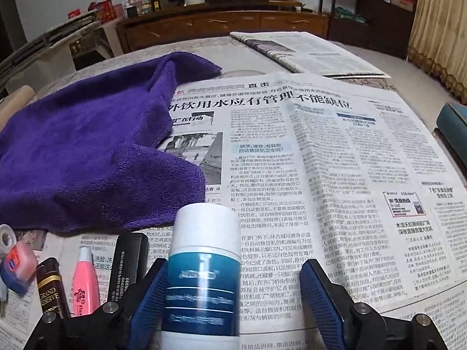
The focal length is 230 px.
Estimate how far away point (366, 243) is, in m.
0.127
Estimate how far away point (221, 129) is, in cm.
19.6
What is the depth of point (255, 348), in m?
0.100
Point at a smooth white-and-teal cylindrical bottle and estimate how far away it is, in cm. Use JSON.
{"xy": [202, 284], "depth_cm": 9.1}
